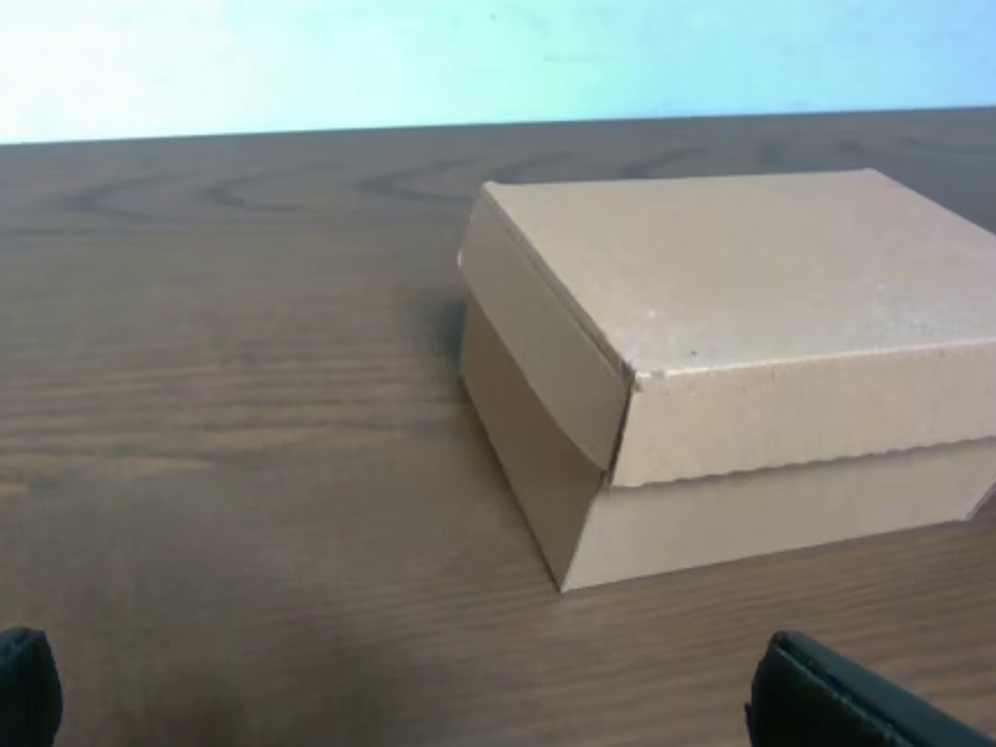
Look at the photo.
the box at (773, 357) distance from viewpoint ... 8.7 inches.
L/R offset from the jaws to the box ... Right by 4.3 inches.
